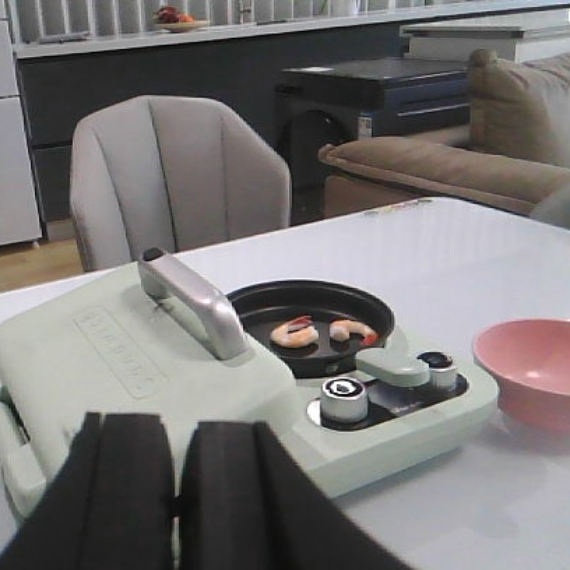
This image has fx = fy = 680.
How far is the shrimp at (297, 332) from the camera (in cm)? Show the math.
Physical size ≈ 3.9 cm
Edge pixels: (274, 342), (313, 327)
Size in the image = sqrt((313 - 274)^2 + (342 - 327)^2) = 42 px
Depth = focal length * physical size / size in the image = 680 * 3.9 / 42 = 63.1 cm
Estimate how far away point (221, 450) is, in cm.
10.5
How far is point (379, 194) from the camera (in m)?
1.856
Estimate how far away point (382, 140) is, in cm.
193.8
